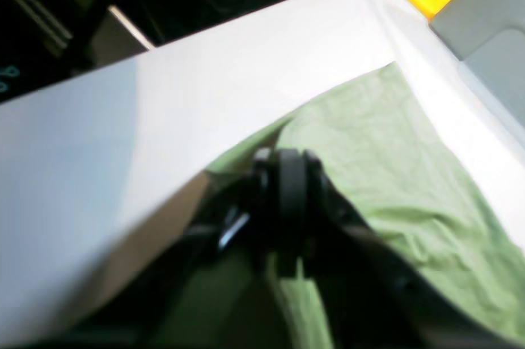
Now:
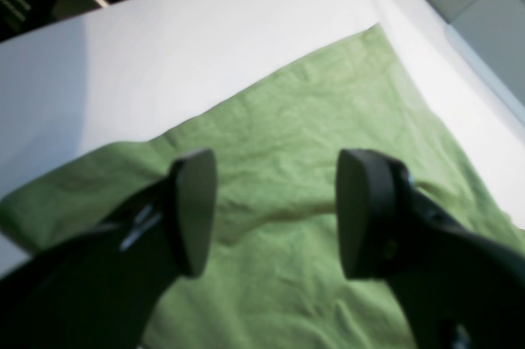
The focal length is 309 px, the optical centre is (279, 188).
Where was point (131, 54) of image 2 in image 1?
[174, 89]
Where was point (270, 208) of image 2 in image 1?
hidden
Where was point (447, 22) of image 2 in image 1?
[460, 59]
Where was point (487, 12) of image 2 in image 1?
[499, 52]
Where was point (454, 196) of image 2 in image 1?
[468, 228]
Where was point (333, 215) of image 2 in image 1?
hidden
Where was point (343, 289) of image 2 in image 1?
hidden
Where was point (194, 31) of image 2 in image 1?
[229, 68]
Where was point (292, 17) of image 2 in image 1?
[316, 55]
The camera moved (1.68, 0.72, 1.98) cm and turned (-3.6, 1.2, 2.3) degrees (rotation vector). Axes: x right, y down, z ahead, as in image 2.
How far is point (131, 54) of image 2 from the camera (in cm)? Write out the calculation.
Match in image 1: (174, 89)
Lens distortion: small
Without the rotation = (174, 89) rotated by (3.6, -1.2, -2.3) degrees = (160, 71)
Disparity in x = 160 - 131 = 29 px
Pixels from centre = 160 - 279 = -119 px
Depth = (focal length * move right - pixels from centre * move ahead) / disparity = (309 * 1.68 - (-119) * 1.98) / 29 = (519.12 - (-235.62)) / 29 = 754.74 / 29 = 26.0 cm
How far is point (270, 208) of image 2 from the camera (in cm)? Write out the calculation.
Match in image 1: hidden, so can't triangulate
Depth: about 25.2 cm
